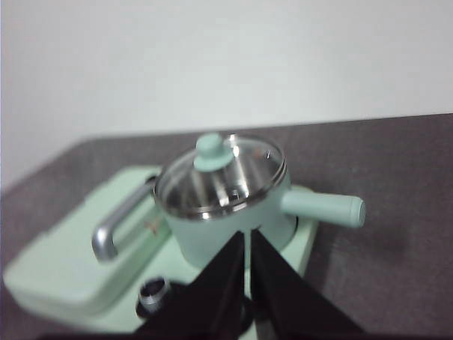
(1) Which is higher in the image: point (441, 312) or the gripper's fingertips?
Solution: the gripper's fingertips
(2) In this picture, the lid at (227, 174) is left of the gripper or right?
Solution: left
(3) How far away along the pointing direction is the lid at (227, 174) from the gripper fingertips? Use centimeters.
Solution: 25.1
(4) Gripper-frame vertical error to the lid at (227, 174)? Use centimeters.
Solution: down 8.3
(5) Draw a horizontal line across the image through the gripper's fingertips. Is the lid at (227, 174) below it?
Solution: no
